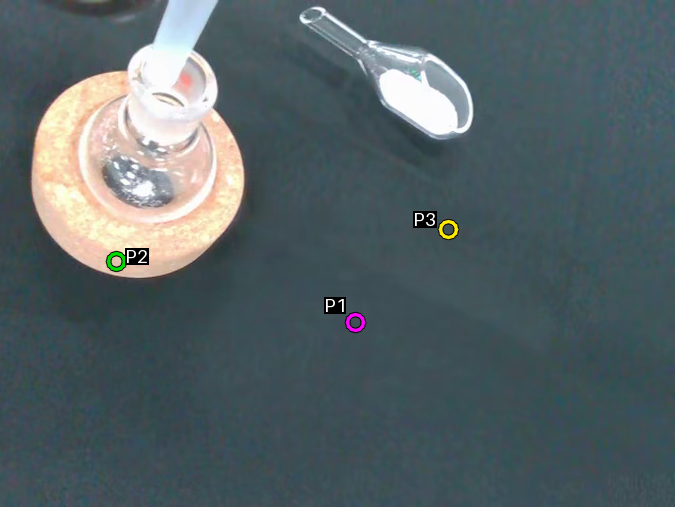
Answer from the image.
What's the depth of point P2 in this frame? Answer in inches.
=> Roughly 9.6 in from the viewpoint.
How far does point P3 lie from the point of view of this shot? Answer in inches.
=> Close to 13.8 in.
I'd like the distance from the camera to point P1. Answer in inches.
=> Roughly 12.1 in from the viewpoint.
